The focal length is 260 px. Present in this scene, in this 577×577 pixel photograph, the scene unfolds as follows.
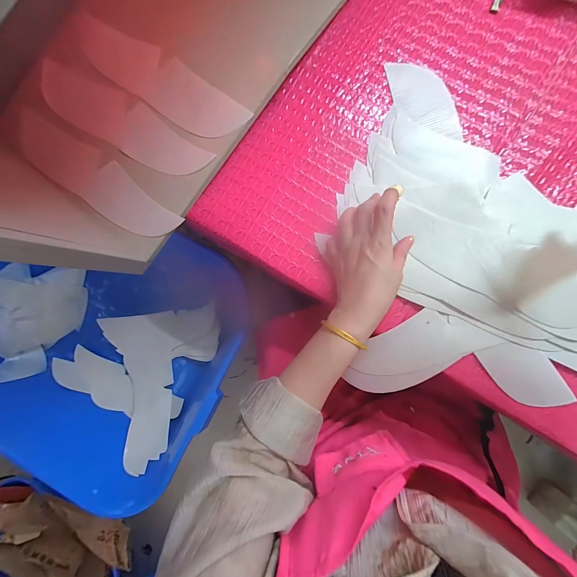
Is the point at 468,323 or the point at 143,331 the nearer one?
the point at 468,323

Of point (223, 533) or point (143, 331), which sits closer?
point (223, 533)

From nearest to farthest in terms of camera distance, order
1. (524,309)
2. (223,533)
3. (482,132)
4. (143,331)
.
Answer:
(223,533) → (524,309) → (482,132) → (143,331)

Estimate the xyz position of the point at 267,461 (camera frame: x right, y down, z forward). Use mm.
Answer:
(-20, 172, 262)

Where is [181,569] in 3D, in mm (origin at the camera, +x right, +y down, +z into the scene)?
(-76, 200, 188)

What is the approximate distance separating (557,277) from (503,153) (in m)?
0.152

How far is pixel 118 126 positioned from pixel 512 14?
48.9cm

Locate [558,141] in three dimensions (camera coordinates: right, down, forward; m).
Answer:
(0.302, -0.165, 0.295)

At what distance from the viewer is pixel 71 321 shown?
2.401 ft

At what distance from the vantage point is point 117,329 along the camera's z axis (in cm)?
61.8

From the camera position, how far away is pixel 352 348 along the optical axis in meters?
0.258

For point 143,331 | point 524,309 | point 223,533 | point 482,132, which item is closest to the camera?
point 223,533

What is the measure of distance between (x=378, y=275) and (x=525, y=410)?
0.228 m

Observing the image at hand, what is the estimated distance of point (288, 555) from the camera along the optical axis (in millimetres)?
205

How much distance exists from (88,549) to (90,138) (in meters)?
1.368

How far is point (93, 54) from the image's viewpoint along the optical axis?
330 mm

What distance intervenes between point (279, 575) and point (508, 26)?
1.917ft

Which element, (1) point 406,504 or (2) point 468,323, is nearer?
(1) point 406,504

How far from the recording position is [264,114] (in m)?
0.328

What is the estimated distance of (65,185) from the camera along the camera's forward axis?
0.334 meters

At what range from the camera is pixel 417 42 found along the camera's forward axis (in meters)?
0.317

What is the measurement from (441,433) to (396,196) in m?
0.357

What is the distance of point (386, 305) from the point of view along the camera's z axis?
259mm
